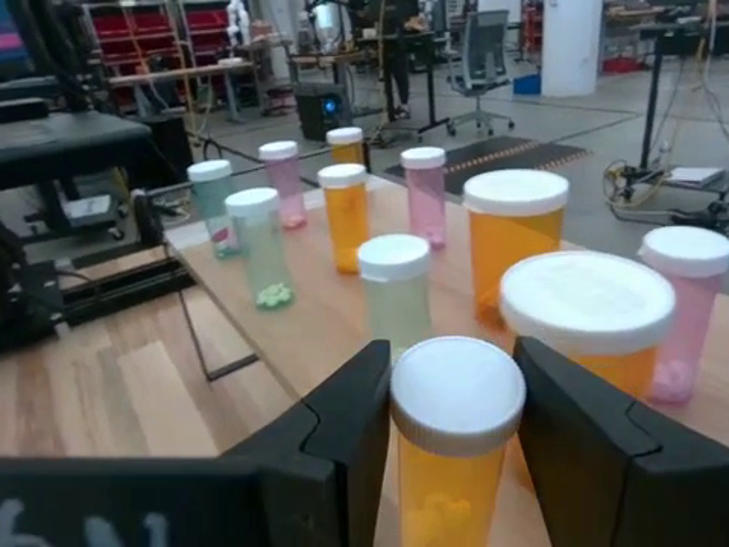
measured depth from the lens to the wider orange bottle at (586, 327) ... 11.8 cm.
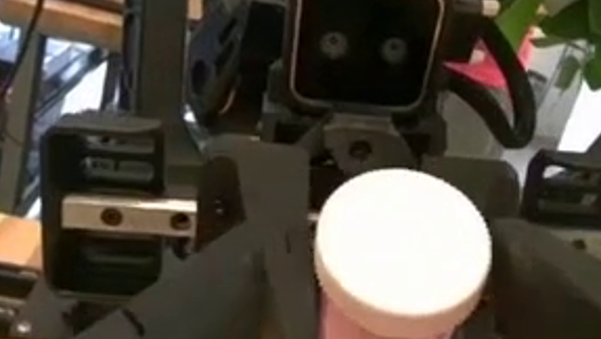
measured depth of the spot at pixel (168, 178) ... 21.7 cm.
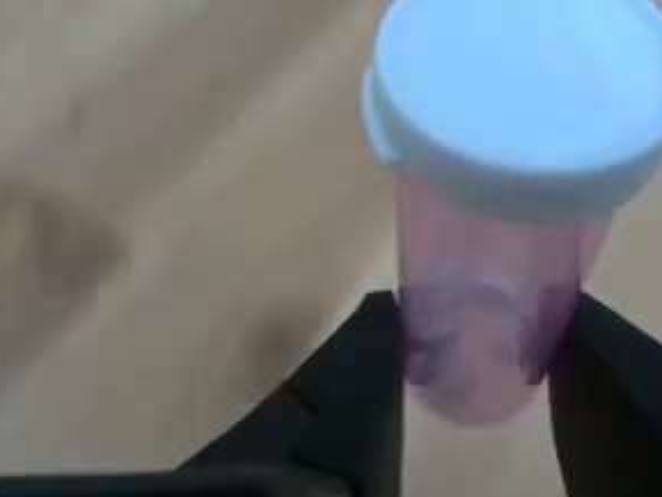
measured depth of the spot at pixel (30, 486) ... 3.8 cm.
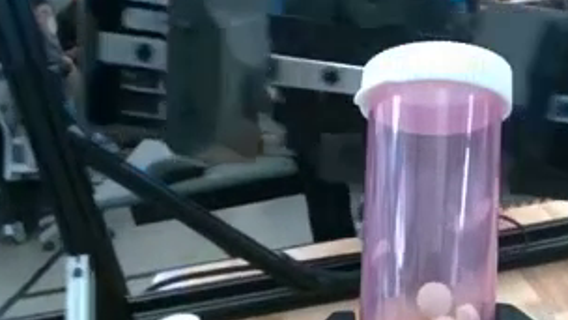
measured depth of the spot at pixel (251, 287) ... 71.1 cm.
